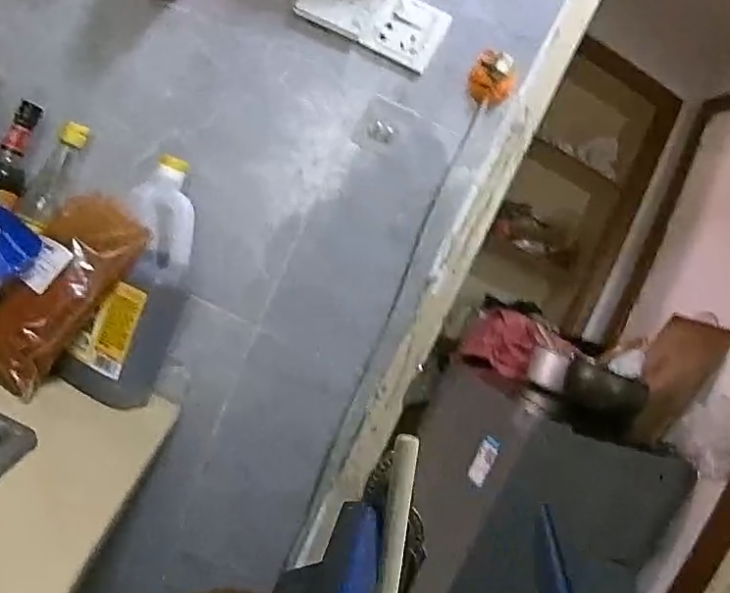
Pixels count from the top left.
Compare the depth of the spot at pixel <613, 503> and the spot at pixel <250, 492>. Which is farther? Format: JSON
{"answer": "spot at pixel <613, 503>"}

Checking: how far is the spot at pixel <574, 402> from my camera right now, in cm? Format: JSON
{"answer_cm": 137.2}

Looking at this photo, what's the depth of the spot at pixel <299, 551>, in cm? Format: JSON
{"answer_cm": 71.4}

How far away does the spot at pixel <338, 23> sit from the point where this was shot, in cm? Format: JSON
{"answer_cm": 65.3}

What is the range offset of the spot at pixel <712, 308> behind the spot at pixel <145, 562>, in cm? Format: JSON
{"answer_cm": 77.2}

I'd like to know the distance between the spot at pixel <574, 402> and the spot at pixel <145, 562>. I need it in cm. Format: JSON
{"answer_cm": 105.3}

